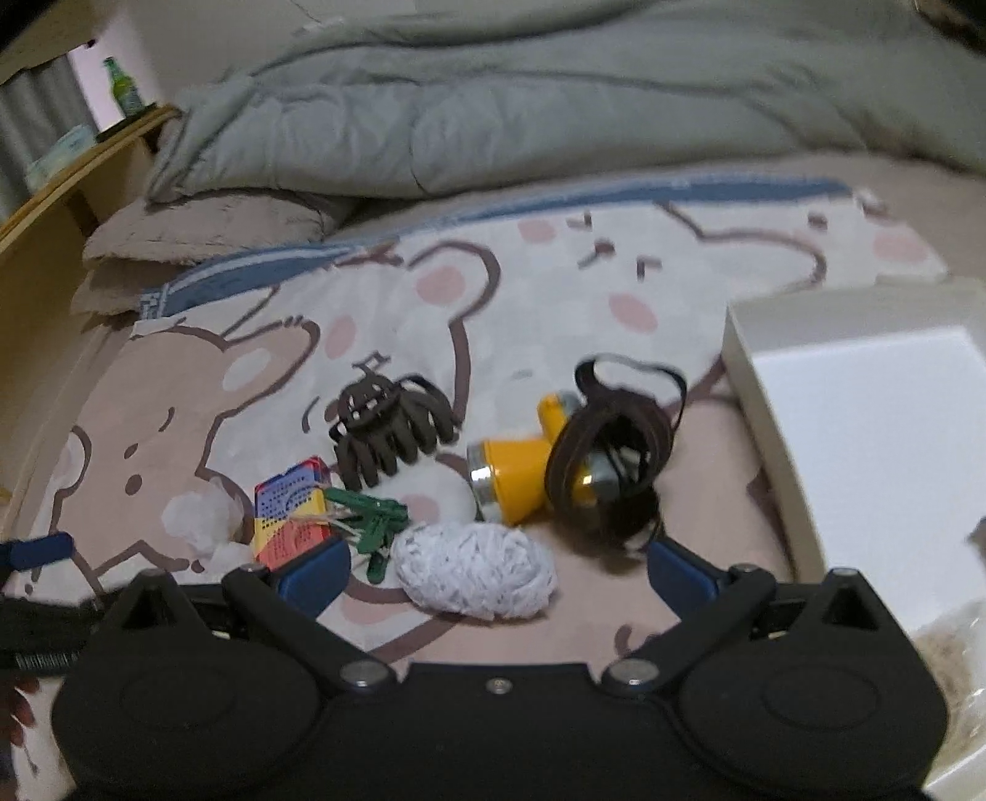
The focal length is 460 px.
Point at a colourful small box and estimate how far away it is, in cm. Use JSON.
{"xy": [282, 538], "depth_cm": 26.1}
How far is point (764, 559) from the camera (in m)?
0.203
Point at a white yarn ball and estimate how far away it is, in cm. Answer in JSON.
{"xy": [484, 571], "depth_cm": 19.9}
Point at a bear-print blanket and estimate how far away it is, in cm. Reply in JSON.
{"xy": [220, 393], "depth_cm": 39.3}
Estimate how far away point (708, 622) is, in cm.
6.7
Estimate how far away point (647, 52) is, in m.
0.457
